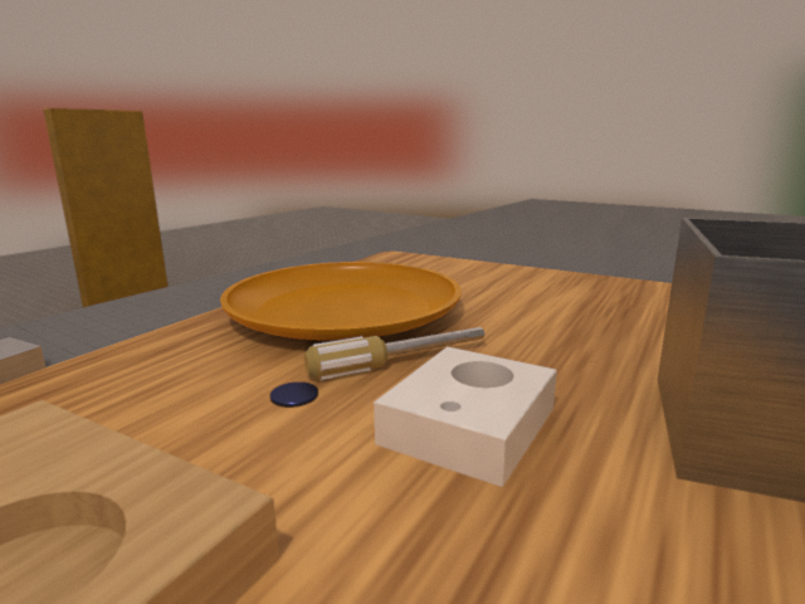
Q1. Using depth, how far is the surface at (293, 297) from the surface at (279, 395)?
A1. 5.7 inches

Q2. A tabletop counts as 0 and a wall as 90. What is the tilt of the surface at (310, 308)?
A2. 0°

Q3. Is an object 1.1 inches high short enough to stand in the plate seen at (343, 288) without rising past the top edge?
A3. No

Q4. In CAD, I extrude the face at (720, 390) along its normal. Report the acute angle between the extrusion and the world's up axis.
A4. 90°

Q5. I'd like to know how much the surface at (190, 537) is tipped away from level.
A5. 0°

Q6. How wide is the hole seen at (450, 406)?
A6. 0.3 inches

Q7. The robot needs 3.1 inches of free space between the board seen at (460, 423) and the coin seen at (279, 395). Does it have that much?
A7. No

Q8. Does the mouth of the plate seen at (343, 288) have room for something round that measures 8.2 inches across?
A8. No

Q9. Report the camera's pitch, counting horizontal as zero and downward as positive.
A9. 18°

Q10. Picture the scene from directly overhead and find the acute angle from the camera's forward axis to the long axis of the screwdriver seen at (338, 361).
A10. 66°

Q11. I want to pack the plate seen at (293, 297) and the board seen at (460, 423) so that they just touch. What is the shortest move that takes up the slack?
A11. 1.7 inches

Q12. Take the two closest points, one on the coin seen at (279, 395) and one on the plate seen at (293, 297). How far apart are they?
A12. 1.3 inches

